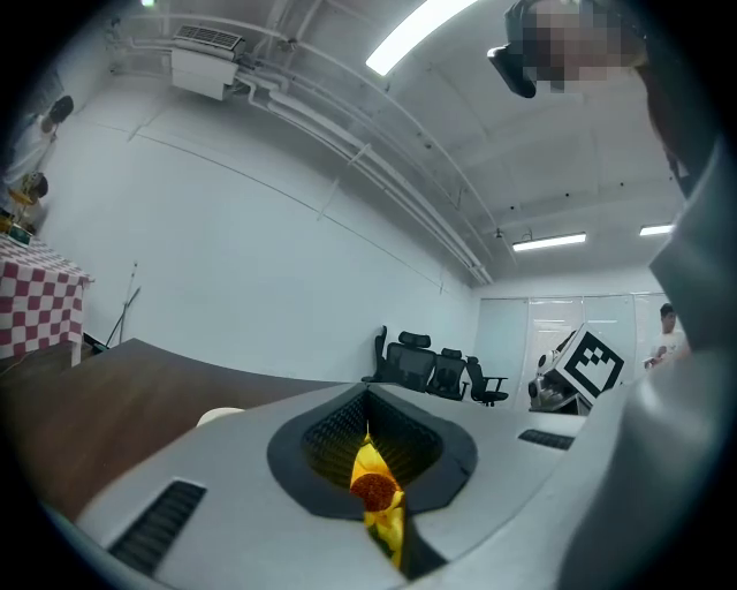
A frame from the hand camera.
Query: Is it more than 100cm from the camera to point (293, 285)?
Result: yep
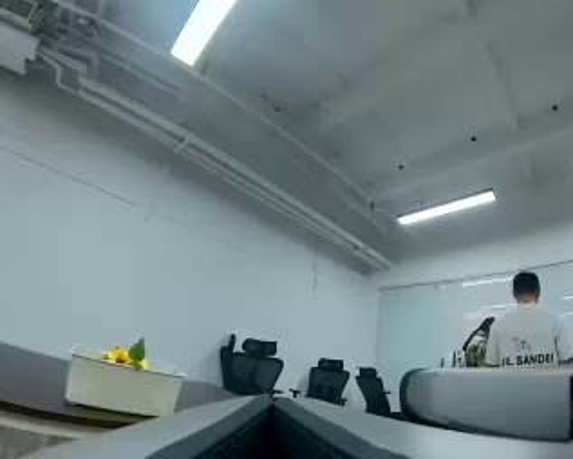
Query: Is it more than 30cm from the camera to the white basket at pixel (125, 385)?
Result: yep
